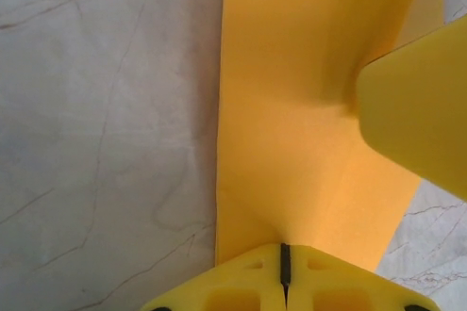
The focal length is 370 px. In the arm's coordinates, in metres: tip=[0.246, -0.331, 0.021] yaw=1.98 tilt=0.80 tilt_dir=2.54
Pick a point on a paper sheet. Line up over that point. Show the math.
Paper sheet: at (289, 88)
Going straight down, the gripper lands at: (275, 261)
Error right in the image ≈ 0.001 m
Error up in the image ≈ 0.045 m
Image right, in the arm's axes = (cos(yaw), sin(yaw)) = (cos(1.98), sin(1.98)) = (-0.398, 0.917)
Image up, in the arm's axes = (-sin(yaw), cos(yaw)) = (-0.917, -0.398)
Move = error right × image right + error up × image up = 0.001 × (-0.398, 0.917) + 0.045 × (-0.917, -0.398) = (-0.042, -0.017) m
New position = tip + move = (0.246, -0.331) + (-0.042, -0.017) = (0.204, -0.348) m
Distance to move = √((-0.042)² + (-0.017)²) = 0.045 m
Lined up already (within 0.02 m)? 0.045 ≥ 0.02, so no
